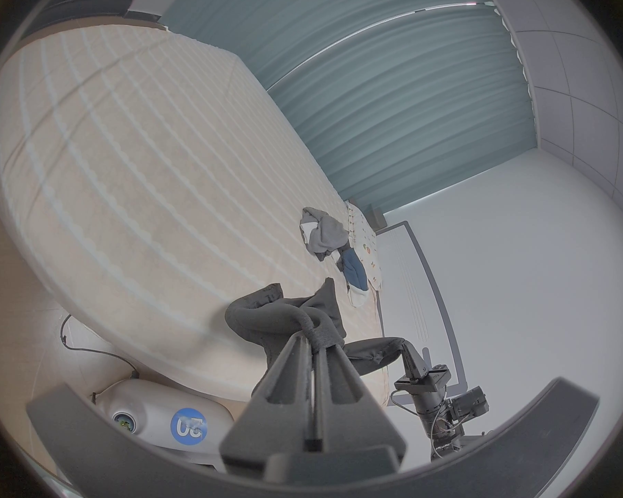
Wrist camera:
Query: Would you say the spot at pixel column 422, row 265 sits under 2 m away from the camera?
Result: yes
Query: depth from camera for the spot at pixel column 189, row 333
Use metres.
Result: Depth: 0.24 m.
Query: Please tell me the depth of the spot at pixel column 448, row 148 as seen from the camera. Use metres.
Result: About 1.32 m from the camera.
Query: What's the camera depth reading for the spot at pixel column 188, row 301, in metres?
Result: Approximately 0.26 m.
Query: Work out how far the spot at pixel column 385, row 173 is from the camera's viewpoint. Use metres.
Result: The camera is 1.61 m from the spot at pixel column 385, row 173.
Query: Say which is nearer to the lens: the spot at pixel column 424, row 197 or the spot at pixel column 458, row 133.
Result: It's the spot at pixel column 458, row 133.
